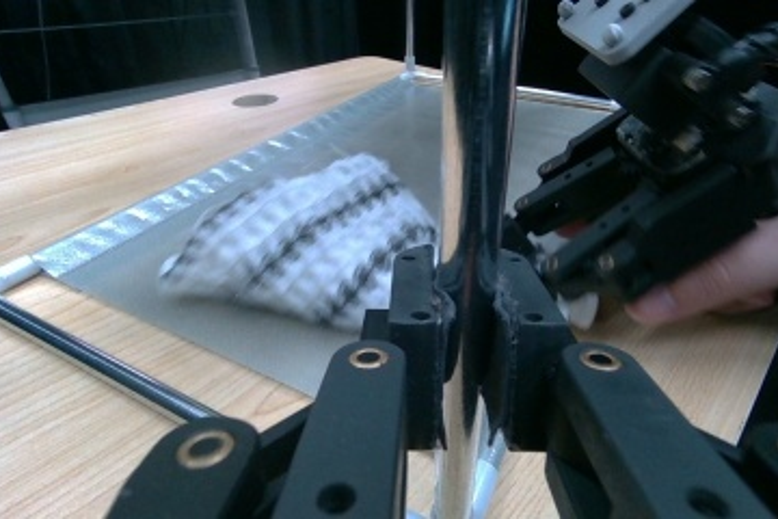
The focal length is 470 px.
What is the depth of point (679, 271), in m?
0.17
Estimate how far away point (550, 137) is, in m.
0.43
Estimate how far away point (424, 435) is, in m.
0.08
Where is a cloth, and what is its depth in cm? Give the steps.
Location: (288, 254)
Endpoints: (286, 311), (313, 173)
Size in the image = √((313 − 286)² + (311 − 173)²) = 141 px
Actual size ≈ 7.1 cm
Depth = focal length × actual size ÷ size in the image = 470 × 7.1 ÷ 141 = 23.7 cm
